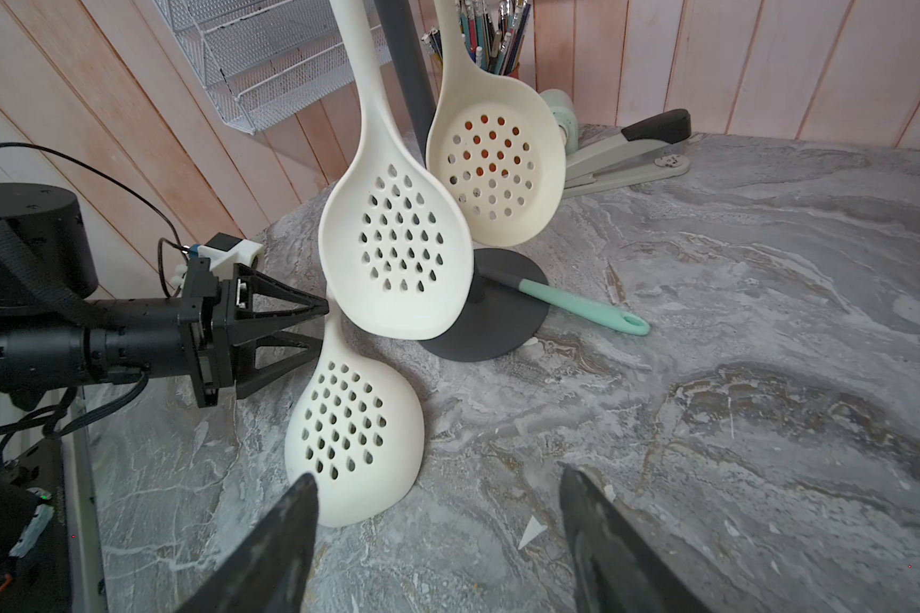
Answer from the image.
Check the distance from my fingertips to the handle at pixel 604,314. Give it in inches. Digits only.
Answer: 9.3
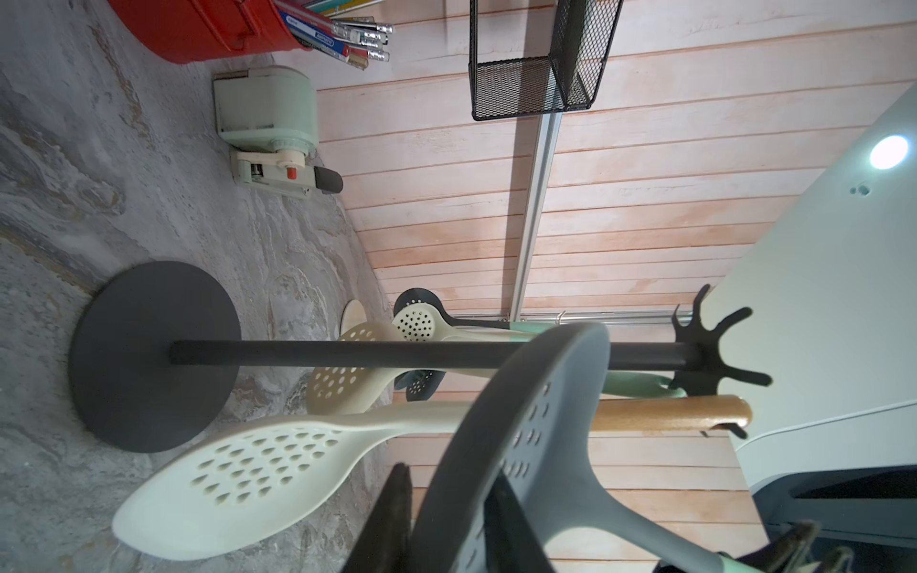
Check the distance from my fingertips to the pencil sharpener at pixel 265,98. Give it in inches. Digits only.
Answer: 13.4
